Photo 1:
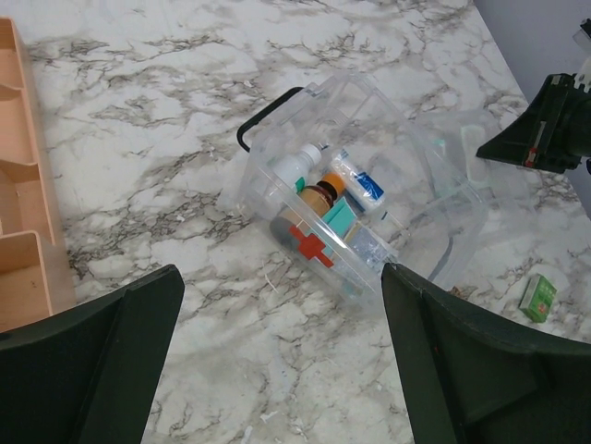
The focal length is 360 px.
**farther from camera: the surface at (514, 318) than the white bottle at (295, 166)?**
yes

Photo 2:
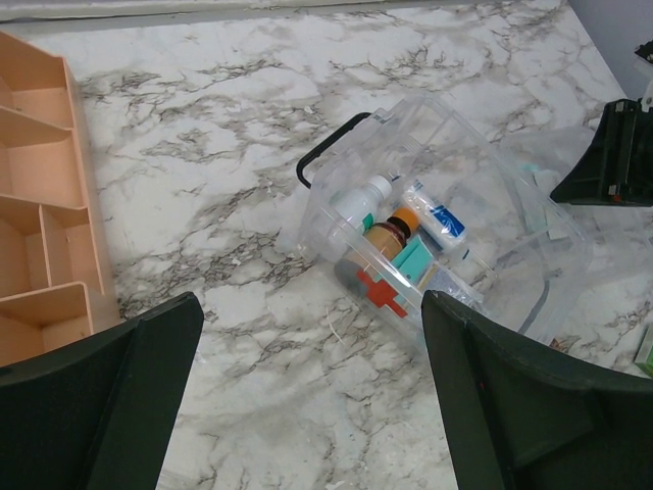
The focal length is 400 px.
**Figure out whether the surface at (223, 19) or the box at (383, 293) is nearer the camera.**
Pretty sure it's the box at (383, 293).

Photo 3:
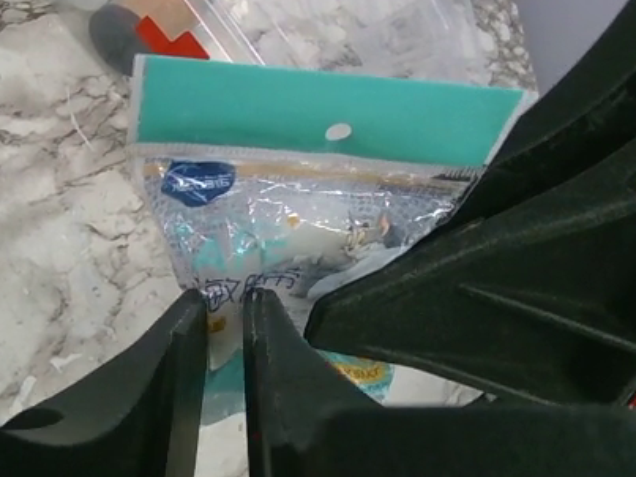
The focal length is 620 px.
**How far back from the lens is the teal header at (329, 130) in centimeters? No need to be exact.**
Roughly 12 cm.

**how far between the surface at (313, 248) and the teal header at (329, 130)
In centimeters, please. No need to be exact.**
Estimated: 3 cm.

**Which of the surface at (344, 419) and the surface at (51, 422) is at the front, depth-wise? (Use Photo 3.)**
That would be the surface at (344, 419).

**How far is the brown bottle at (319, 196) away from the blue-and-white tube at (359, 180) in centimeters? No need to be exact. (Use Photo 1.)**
Around 7 cm, point to point.

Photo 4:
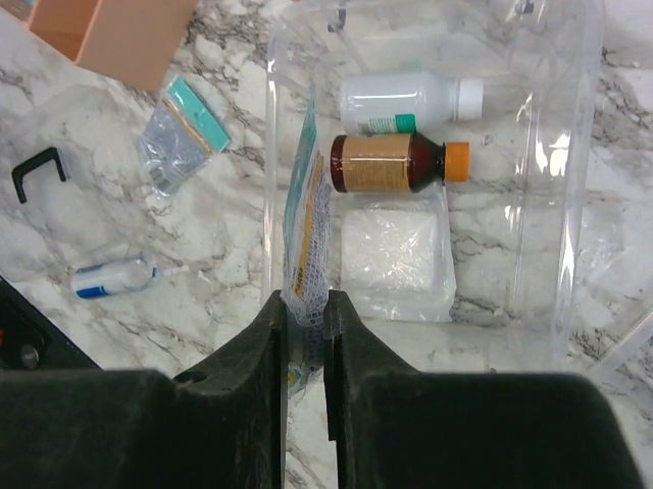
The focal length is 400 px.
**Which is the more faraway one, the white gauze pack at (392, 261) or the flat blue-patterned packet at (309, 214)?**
It would be the white gauze pack.

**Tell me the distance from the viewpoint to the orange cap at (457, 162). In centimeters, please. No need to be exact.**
Close to 28 cm.

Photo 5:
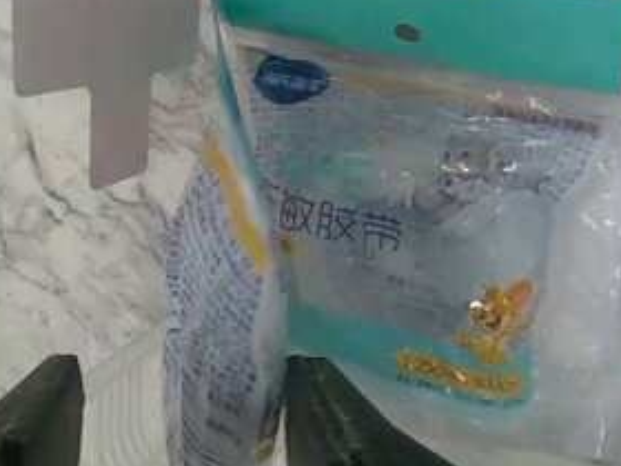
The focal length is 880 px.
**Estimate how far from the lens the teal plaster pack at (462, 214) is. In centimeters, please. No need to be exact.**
It's about 16 cm away.

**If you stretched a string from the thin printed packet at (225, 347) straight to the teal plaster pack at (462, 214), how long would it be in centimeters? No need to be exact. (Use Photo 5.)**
About 5 cm apart.

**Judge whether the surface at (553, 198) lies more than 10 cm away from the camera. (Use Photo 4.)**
yes

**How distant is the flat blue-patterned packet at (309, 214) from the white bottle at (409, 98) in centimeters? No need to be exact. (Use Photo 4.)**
Straight line: 18 cm.

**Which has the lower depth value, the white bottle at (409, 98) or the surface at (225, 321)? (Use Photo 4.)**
The white bottle at (409, 98) is nearer.

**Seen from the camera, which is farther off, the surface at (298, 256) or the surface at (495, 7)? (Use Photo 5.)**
The surface at (298, 256) is more distant.

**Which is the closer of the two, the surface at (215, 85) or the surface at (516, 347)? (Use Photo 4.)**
It looks like the surface at (516, 347) is nearer.

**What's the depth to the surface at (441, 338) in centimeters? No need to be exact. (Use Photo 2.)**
Somewhere near 13 cm.

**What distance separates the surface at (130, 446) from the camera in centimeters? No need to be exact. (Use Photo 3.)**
It's 6 cm away.

